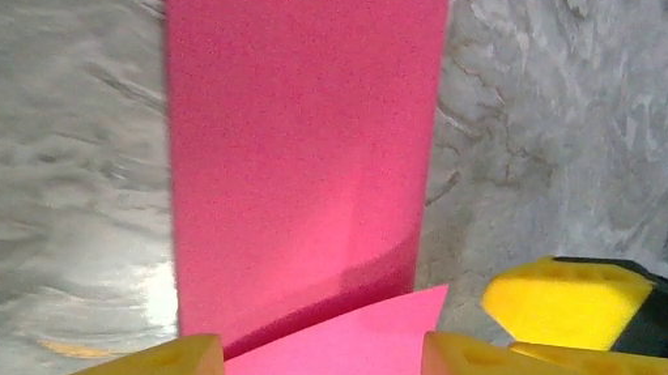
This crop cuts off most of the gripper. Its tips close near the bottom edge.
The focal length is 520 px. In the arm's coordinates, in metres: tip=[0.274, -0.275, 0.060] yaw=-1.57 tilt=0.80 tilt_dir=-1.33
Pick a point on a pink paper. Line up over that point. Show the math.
Pink paper: at (302, 84)
Spot straight below the gripper: (188, 277)
Gap right in the image ≈ 0.035 m
Gap up in the image ≈ 0.044 m
Image right, in the arm's axes = (cos(yaw), sin(yaw)) = (cos(-1.57), sin(-1.57)) = (0.001, -1.000)
Image up, in the arm's axes = (-sin(yaw), cos(yaw)) = (1.000, 0.001)
Move = gap right × image right + gap up × image up = 0.035 × (0.001, -1.000) + 0.044 × (1.000, 0.001) = (0.044, -0.035) m
Goal = tip + move = (0.274, -0.275) + (0.044, -0.035) = (0.318, -0.310) m
Length of the move = √(0.044² + (-0.035)²) = 0.056 m
Lined up before the move (within 0.02 m)? 0.056 ≥ 0.02, so no
